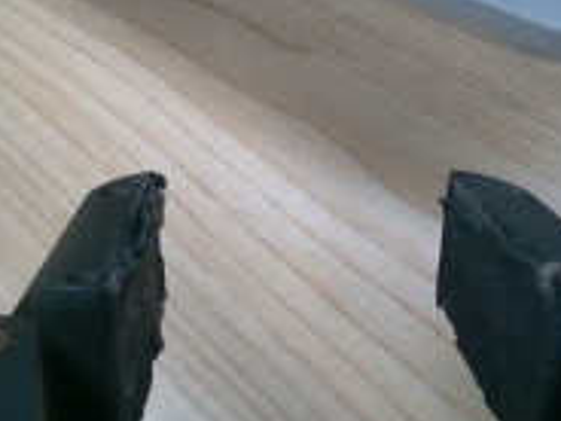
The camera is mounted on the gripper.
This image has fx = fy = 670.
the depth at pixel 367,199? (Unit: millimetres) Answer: Maybe 151 millimetres.
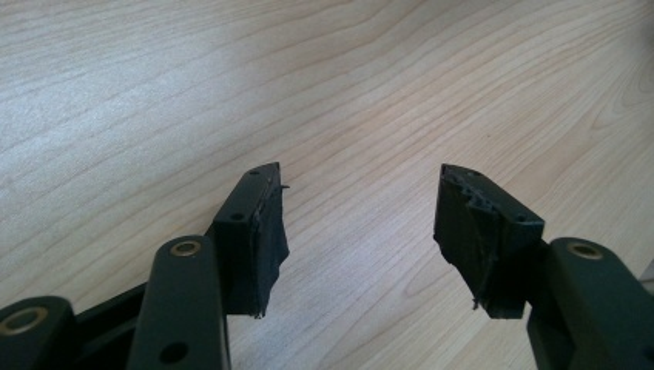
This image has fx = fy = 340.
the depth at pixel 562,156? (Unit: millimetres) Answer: Maybe 210 millimetres.
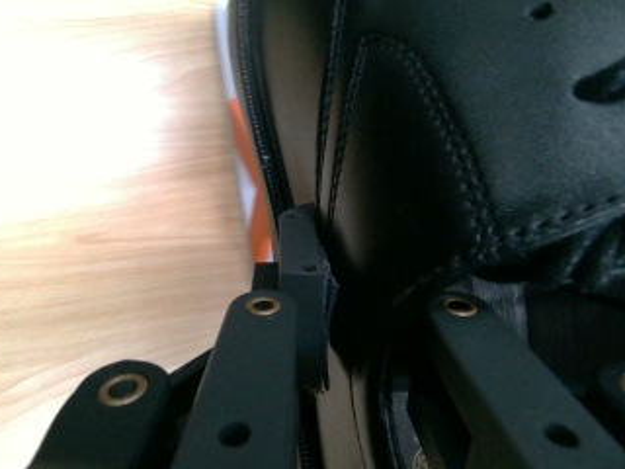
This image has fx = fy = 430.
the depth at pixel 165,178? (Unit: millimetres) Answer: Maybe 333 millimetres.
